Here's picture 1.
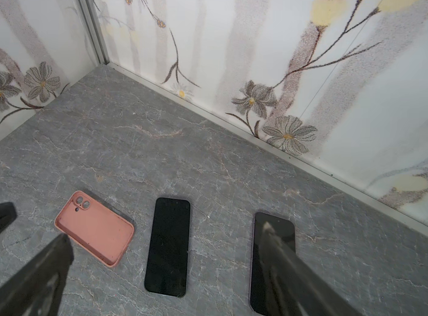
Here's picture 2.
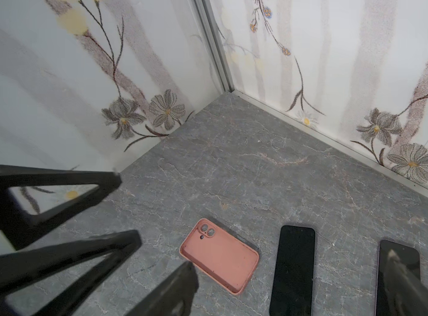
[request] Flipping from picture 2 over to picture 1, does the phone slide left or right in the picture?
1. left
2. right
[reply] 1.
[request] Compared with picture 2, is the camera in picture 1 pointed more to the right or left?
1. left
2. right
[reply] 2.
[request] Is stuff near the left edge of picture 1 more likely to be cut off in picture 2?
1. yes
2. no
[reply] 2.
